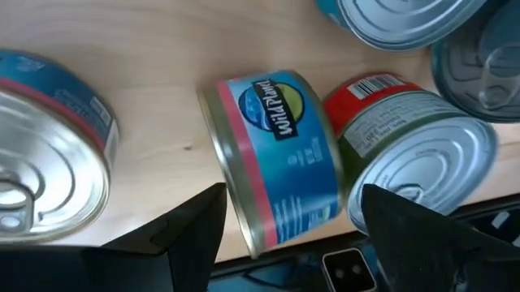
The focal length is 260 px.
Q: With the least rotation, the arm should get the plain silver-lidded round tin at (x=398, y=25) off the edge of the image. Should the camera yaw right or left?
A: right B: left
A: B
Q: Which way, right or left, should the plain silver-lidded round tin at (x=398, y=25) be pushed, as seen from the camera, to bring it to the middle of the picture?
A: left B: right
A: A
